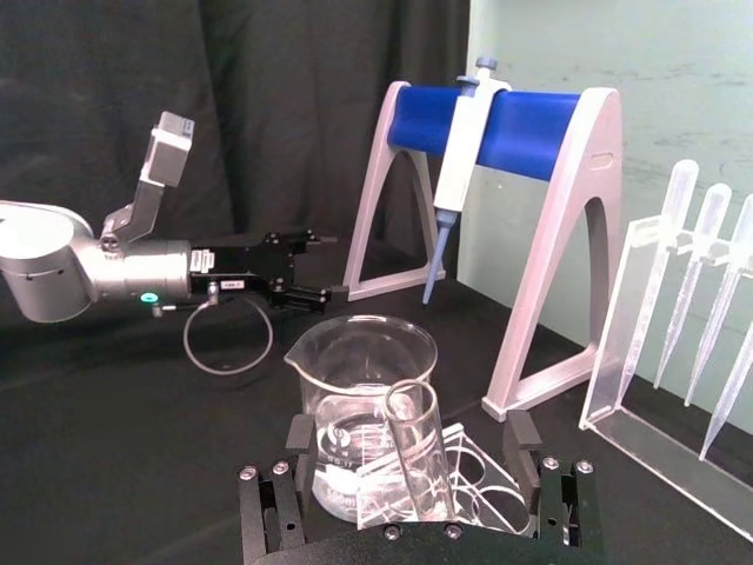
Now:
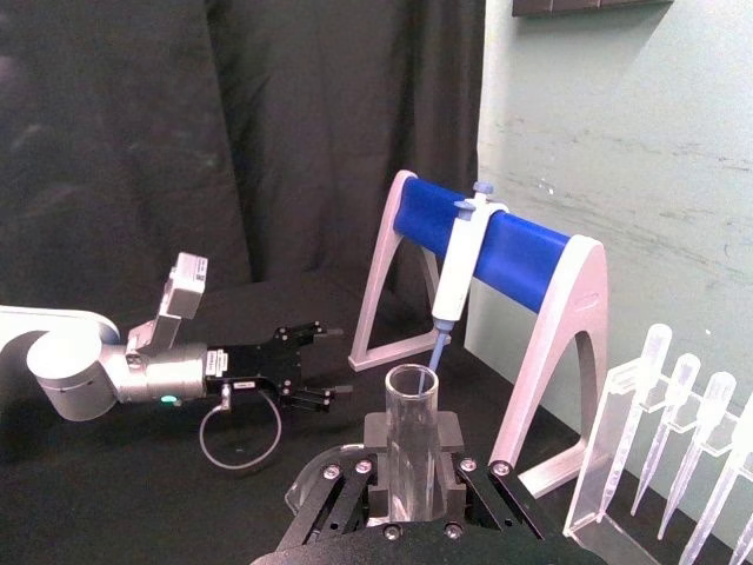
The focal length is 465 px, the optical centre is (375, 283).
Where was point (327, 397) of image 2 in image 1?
[323, 295]
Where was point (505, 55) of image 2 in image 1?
[492, 5]
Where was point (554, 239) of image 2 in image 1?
[565, 100]
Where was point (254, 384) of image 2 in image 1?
[244, 283]
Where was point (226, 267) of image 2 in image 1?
[207, 215]
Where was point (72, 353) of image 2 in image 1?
[41, 236]
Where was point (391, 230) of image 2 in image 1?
[384, 143]
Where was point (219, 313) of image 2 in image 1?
hidden
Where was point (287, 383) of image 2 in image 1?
[279, 280]
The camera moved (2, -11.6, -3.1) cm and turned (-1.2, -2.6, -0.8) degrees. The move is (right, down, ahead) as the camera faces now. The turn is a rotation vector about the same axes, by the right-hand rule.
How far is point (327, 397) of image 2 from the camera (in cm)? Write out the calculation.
Match in image 1: (323, 295)
Lens distortion: small
Corrected for the turn = (323, 295) rotated by (1.2, 2.6, 0.8) degrees = (344, 285)
Shift in y = 285 - 397 = -112 px
Pixels from centre = 285 - 283 = 2 px
Depth = (focal length * move down - pixels from centre * move ahead) / shift = (465 * (-11.6) - 2 * (-3.1)) / (-112) = (-5394 - (-6.2)) / (-112) = -5387.8 / (-112) = 48.1 cm
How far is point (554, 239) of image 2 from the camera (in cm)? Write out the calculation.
Match in image 1: (565, 100)
Lens distortion: small
Corrected for the turn = (565, 100) rotated by (1.2, 2.6, 0.8) degrees = (595, 88)
Shift in y = 88 - 239 = -151 px
Pixels from centre = 88 - 283 = -195 px
Depth = (focal length * move down - pixels from centre * move ahead) / shift = (465 * (-11.6) - (-195) * (-3.1)) / (-151) = (-5394 - 604.5) / (-151) = -5998.5 / (-151) = 39.7 cm
